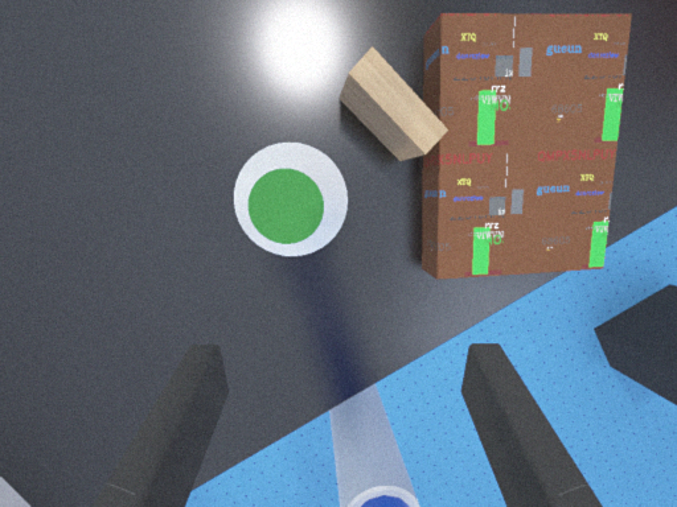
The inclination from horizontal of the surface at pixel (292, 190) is 0 deg.
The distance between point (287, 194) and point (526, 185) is 25.5 centimeters.
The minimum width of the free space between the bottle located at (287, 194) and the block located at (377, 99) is 6.0 centimeters.
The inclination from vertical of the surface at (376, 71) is 90 deg.
